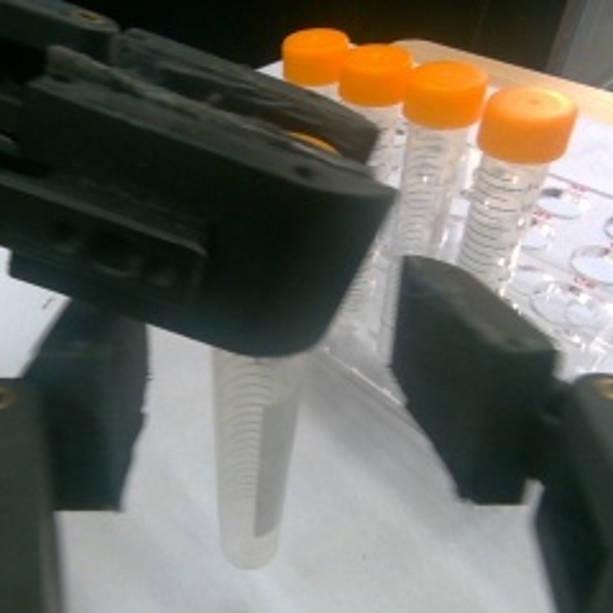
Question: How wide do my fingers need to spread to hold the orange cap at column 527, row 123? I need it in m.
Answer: 0.019 m

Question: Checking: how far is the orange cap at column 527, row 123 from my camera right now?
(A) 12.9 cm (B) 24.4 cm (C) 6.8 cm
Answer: A

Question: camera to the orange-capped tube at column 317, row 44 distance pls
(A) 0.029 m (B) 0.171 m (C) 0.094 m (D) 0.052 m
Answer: B

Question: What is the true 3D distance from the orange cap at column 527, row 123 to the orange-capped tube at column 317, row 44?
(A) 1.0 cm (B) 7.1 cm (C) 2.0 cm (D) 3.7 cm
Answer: B

